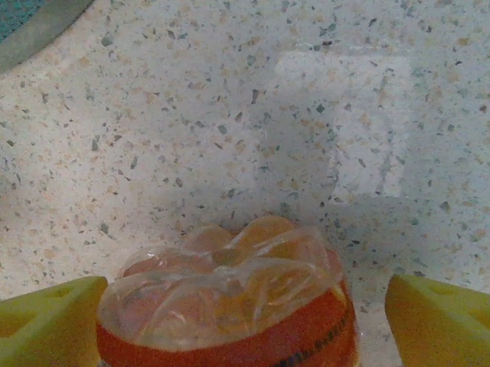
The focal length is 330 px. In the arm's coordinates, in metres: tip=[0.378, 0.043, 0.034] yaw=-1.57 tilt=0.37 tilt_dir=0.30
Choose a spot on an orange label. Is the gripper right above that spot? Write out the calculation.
Orange label: pixel (302, 331)
Going straight down, the gripper lands at: (247, 291)
Gap right in the picture ~ 0.014 m
Gap up in the picture ~ 0.002 m
Picture right, in the arm's axes = (cos(yaw), sin(yaw)) = (cos(-1.57), sin(-1.57)) = (0.001, -1.000)
Picture up, in the arm's axes = (-sin(yaw), cos(yaw)) = (1.000, 0.001)
Move = gap right * picture right + gap up * picture up = 0.014 * (0.001, -1.000) + 0.002 * (1.000, 0.001) = (0.002, -0.014) m
New position = tip + move = (0.378, 0.043) + (0.002, -0.014) = (0.380, 0.029) m
Length of the move = sqrt(0.002**2 + (-0.014)**2) = 0.014 m
Lined up (within 0.02 m)? 0.014 < 0.02, so yes
